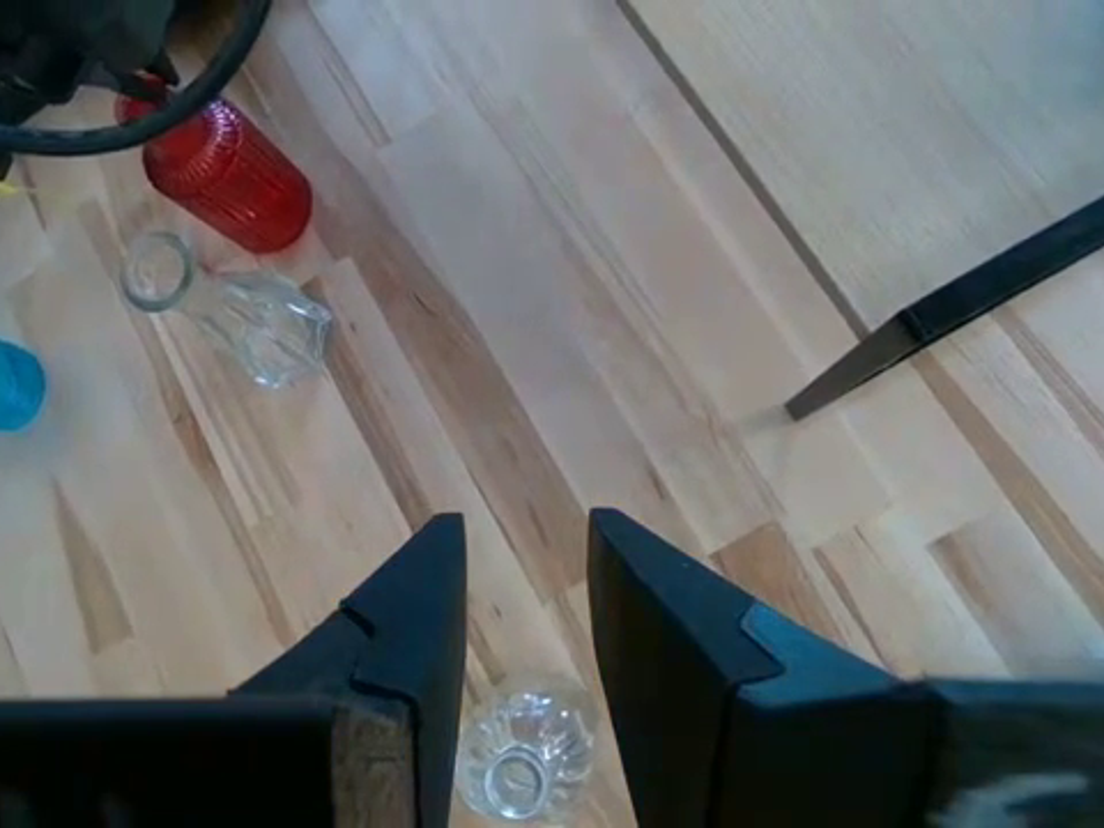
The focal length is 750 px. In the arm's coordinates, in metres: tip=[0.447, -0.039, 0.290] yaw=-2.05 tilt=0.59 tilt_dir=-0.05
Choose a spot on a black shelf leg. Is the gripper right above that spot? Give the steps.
Black shelf leg: pixel (994, 290)
Where the gripper would land: (627, 546)
Error right in the picture ≈ 0.110 m
Error up in the picture ≈ 0.070 m
Picture right, in the arm's axes = (cos(yaw), sin(yaw)) = (cos(-2.05), sin(-2.05)) = (-0.461, -0.887)
Picture up, in the arm's axes = (-sin(yaw), cos(yaw)) = (0.887, -0.461)
Move = error right * picture right + error up * picture up = 0.110 * (-0.461, -0.887) + 0.070 * (0.887, -0.461) = (0.011, -0.130) m
New position = tip + move = (0.447, -0.039) + (0.011, -0.130) = (0.458, -0.169) m
Distance to move = sqrt(0.011^2 + (-0.130)^2) = 0.130 m
Lined up (within 0.02 m)? 0.130 >= 0.02, so no
